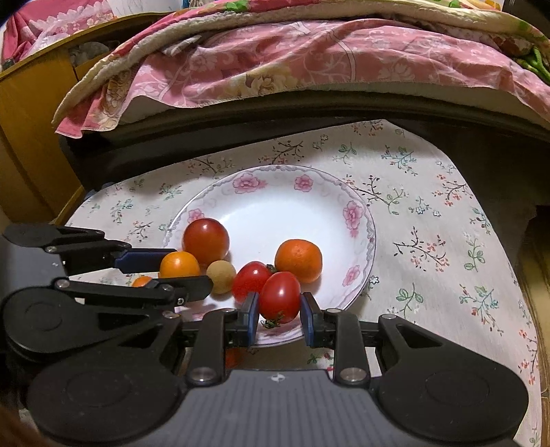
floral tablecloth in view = Yep.
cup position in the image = Not in frame.
